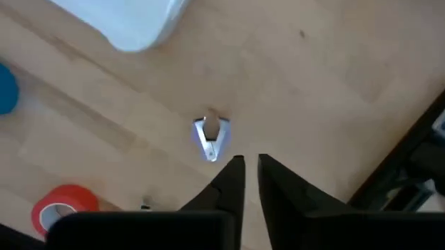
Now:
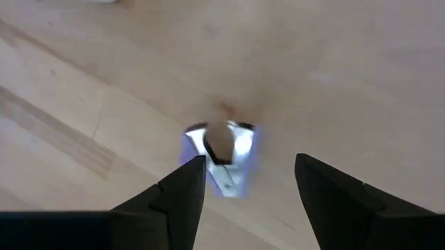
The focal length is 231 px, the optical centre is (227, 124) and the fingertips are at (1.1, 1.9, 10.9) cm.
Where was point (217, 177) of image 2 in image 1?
[205, 148]
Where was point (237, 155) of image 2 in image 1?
[219, 136]
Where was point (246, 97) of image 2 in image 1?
[224, 104]
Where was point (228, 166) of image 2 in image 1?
[213, 142]
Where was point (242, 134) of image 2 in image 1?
[222, 124]
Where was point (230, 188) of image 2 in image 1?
[212, 155]
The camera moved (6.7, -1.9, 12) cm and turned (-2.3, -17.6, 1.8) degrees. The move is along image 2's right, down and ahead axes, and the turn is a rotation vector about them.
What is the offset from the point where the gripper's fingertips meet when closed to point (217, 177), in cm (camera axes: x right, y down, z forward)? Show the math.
Match in image 1: (205, 148)
Lens distortion: small
Corrected for the turn = (205, 148) rotated by (2.3, 17.6, -1.8) degrees = (277, 139)
Disparity in x = 277 - 217 = 60 px
Pixels from centre = 277 - 227 = 50 px
Depth = (focal length * move right - pixels from centre * move ahead) / disparity = (231 * 6.7 - 50 * 12) / 60 = (1547.7 - 600) / 60 = 947.7 / 60 = 15.8 cm
Right of the camera = (x - centre x) * depth / focal length = (217 - 227) * 15.8 / 231 = -0.7 cm
Down from the camera = (y - centre y) * depth / focal length = (177 - 124) * 15.8 / 231 = 3.6 cm
From the fingertips = (right, down, depth) - fingertips = (-0.7, 3.6, 15.8) - (1.1, 1.9, 10.9) = (-1.8, 1.7, 4.9) cm
Would closing now pinch that exact spot? no
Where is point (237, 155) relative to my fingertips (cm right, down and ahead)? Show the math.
Match in image 1: (219, 136)
Lens distortion: small
Corrected for the turn = (219, 136) rotated by (2.3, 17.6, -1.8) degrees = (292, 126)
Disparity in x = 292 - 237 = 55 px
Pixels from centre = 292 - 227 = 65 px
Depth = (focal length * move right - pixels from centre * move ahead) / disparity = (231 * 6.7 - 65 * 12) / 55 = (1547.7 - 780) / 55 = 767.7 / 55 = 14.0 cm
Right of the camera = (x - centre x) * depth / focal length = (237 - 227) * 14.0 / 231 = 0.6 cm
Down from the camera = (y - centre y) * depth / focal length = (155 - 124) * 14.0 / 231 = 1.9 cm
From the fingertips = (right, down, depth) - fingertips = (0.6, 1.9, 14.0) - (1.1, 1.9, 10.9) = (-0.5, 0.0, 3.1) cm
Would closing now pinch that exact spot? no
